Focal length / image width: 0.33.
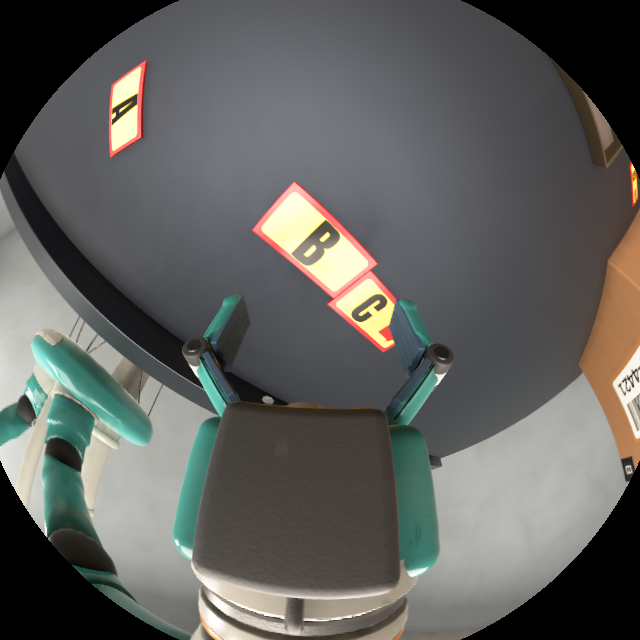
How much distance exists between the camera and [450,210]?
143 mm

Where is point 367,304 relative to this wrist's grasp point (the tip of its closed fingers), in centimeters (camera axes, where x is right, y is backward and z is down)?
(4.8, -7.0, -1.0)

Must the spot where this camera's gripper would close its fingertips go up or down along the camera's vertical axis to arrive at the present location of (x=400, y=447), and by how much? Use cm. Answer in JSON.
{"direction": "down", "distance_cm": 4.0}

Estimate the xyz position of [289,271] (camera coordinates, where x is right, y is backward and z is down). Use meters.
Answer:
(-0.028, -0.190, -0.045)

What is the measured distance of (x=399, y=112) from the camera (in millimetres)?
95

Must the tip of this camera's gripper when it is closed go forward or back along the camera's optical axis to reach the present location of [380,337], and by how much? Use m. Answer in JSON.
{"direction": "forward", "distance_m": 0.098}

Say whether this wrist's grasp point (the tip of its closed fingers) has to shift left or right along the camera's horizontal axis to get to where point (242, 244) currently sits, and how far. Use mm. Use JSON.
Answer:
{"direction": "left", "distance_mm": 69}

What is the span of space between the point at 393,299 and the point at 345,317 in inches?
2.08

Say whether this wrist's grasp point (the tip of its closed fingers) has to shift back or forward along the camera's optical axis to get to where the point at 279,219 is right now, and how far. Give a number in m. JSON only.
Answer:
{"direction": "forward", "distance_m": 0.019}

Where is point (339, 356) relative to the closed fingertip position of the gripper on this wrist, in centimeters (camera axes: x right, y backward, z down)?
(2.5, -12.7, 5.2)

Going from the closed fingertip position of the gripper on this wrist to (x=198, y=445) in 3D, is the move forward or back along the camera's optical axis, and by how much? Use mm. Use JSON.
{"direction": "back", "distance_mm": 91}

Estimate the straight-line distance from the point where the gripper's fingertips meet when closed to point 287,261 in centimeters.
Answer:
7.3

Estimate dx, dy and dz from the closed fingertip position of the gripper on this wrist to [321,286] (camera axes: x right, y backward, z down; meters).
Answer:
(0.002, -0.059, -0.025)

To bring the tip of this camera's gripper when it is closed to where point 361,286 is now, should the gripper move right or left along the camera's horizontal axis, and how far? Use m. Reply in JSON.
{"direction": "right", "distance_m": 0.039}

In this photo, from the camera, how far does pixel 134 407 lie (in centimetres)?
37.3

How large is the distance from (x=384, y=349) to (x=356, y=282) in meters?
0.101

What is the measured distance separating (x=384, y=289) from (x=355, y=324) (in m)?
0.051

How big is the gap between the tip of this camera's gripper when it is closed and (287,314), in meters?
0.093

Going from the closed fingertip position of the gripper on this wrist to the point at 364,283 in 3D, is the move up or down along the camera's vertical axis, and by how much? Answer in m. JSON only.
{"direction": "up", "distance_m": 0.028}

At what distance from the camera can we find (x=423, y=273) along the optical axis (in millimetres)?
185
